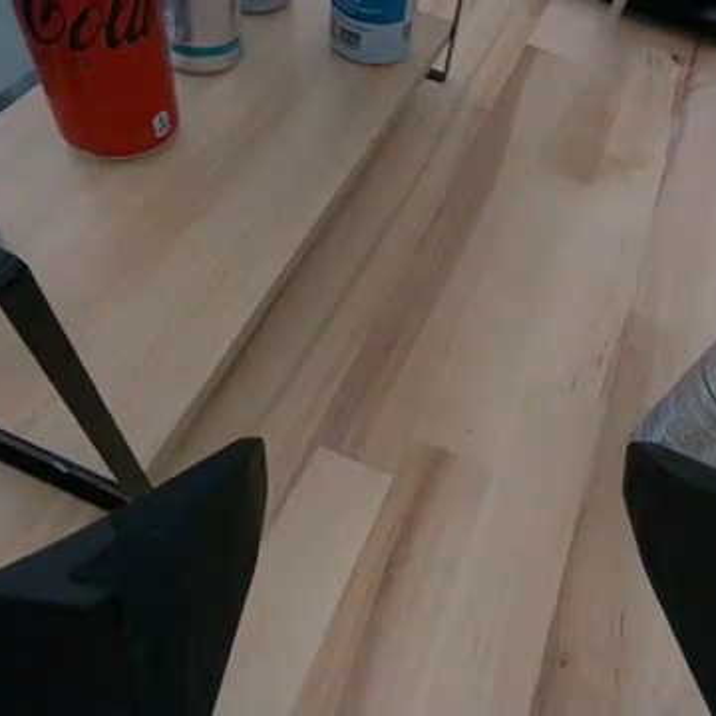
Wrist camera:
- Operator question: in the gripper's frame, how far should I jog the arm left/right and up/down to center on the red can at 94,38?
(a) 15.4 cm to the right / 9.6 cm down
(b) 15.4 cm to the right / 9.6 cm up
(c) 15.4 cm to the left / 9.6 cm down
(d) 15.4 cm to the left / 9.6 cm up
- d
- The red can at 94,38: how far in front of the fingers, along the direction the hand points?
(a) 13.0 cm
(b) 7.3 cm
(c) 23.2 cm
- c
